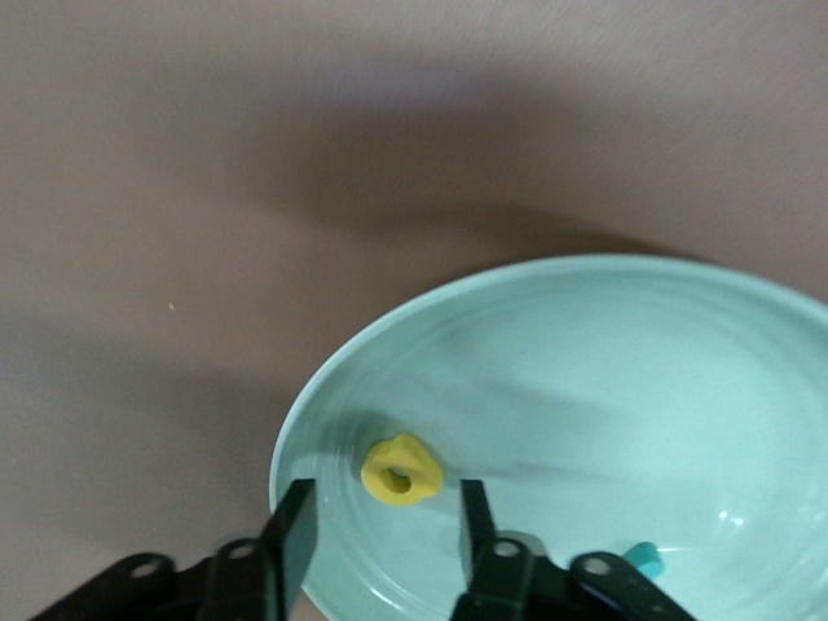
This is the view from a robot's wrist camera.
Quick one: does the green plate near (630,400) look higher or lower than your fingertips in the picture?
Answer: In the picture, the green plate near (630,400) appears higher than the fingertips.
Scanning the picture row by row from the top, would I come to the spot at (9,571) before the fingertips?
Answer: No.
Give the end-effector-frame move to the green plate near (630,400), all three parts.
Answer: I'd say 7.6 cm to the right, 3.7 cm up and 0.6 cm back.
